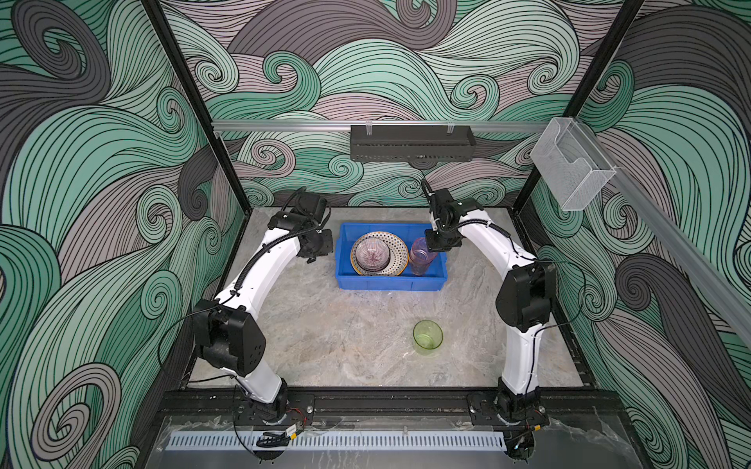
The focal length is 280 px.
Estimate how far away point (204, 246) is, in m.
0.971
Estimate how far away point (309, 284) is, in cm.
100.0
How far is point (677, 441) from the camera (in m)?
0.627
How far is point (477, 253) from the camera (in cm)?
108.7
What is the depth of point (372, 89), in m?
0.886
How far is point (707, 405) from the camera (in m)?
0.573
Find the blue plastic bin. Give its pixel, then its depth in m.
(351, 278), 0.968 m
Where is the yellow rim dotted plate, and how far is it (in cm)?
(399, 250), 103.7 cm
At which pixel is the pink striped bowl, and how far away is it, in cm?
(372, 253), 98.7 cm
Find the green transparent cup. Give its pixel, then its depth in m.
(428, 335), 0.871 m
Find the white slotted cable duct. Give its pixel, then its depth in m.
(175, 441), 0.710 m
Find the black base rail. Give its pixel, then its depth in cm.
(178, 408), 76.3 cm
